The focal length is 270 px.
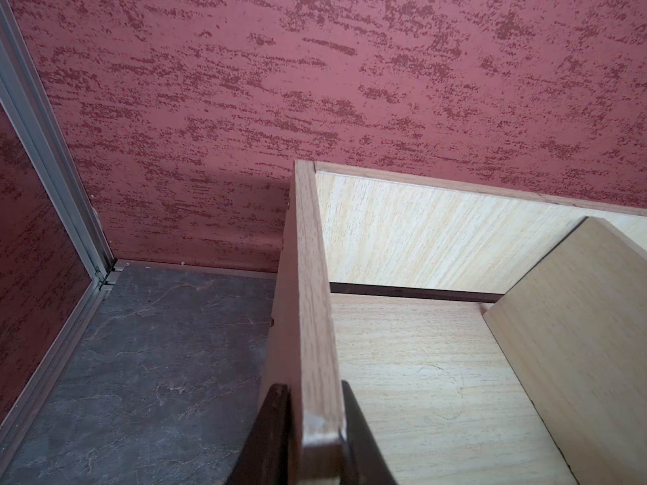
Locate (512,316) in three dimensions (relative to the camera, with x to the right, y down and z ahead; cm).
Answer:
(15.4, 5.6, 23.2)

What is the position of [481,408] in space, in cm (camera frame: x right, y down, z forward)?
(11.1, 11.0, 20.0)

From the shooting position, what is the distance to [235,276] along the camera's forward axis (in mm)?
528

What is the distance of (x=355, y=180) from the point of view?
0.154 meters

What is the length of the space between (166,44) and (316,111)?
19.1 centimetres

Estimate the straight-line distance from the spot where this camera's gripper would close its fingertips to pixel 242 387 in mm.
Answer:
355

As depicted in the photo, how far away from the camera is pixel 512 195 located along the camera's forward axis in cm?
18.0

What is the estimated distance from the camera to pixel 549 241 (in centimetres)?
20.1

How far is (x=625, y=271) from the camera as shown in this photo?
0.560 feet

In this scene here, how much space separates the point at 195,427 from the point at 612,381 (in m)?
0.412

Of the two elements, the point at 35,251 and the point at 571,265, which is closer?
the point at 571,265

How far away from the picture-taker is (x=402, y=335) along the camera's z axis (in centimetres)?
22.5

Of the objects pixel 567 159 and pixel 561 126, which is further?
pixel 567 159

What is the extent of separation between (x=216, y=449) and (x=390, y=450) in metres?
0.279

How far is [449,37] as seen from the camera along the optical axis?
328 mm

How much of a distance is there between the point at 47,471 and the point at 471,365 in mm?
458

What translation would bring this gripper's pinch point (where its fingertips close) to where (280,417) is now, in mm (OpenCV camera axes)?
(-8, -2, -16)

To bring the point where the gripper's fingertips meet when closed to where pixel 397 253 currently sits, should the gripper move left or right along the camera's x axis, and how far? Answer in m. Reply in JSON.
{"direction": "right", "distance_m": 0.055}

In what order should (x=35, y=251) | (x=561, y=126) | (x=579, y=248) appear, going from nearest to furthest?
(x=579, y=248) < (x=35, y=251) < (x=561, y=126)

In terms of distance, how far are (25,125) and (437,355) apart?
1.709ft

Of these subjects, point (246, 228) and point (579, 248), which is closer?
point (579, 248)

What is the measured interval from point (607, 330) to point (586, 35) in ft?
1.171

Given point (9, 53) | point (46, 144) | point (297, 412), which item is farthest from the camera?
point (46, 144)

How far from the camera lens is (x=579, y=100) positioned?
395 millimetres

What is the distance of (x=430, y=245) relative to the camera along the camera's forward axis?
0.624 feet

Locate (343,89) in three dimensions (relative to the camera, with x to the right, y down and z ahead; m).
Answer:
(0.024, -0.186, 0.355)

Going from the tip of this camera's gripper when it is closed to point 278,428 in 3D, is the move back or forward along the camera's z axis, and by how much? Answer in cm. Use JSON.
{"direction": "back", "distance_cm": 2.0}
